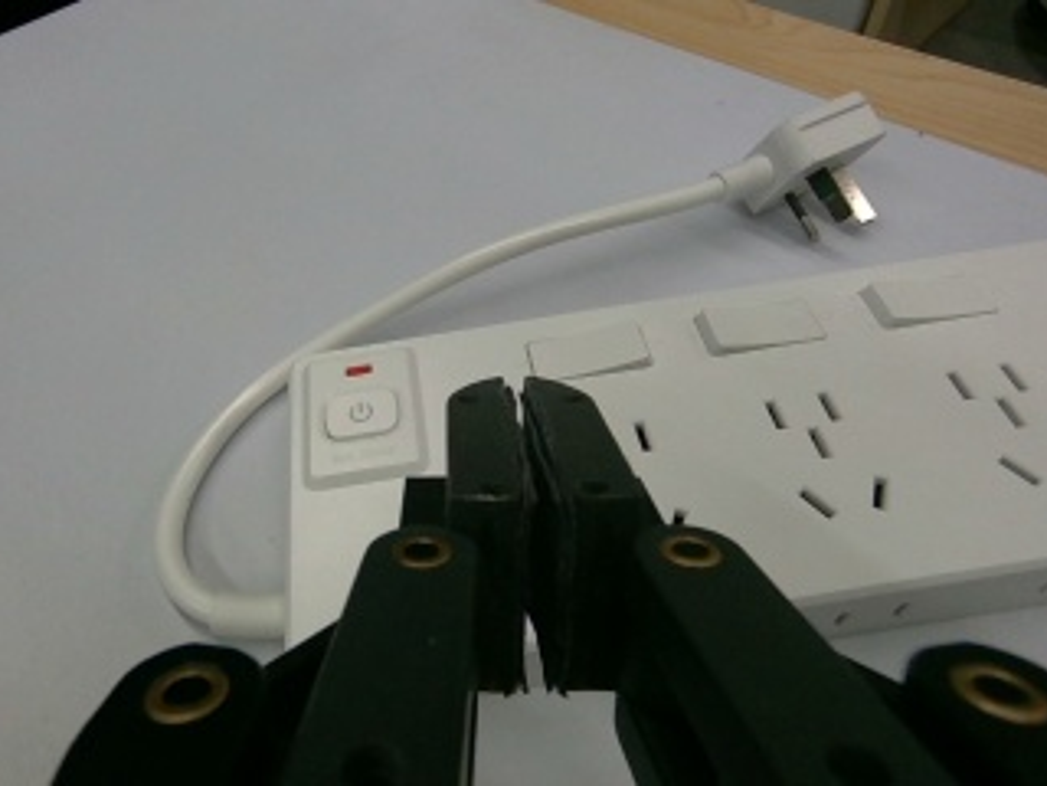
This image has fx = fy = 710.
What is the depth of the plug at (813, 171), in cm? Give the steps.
Real span ≈ 3.5 cm
Edge pixels: (784, 127), (846, 219)
Span in pixels = sqrt((846 - 784)^2 + (219 - 127)^2) = 111 px
Depth = focal length * real span / span in pixels = 710 * 3.5 / 111 = 22.4 cm
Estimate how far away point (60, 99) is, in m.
0.338
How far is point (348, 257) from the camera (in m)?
0.250
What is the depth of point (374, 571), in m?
0.068
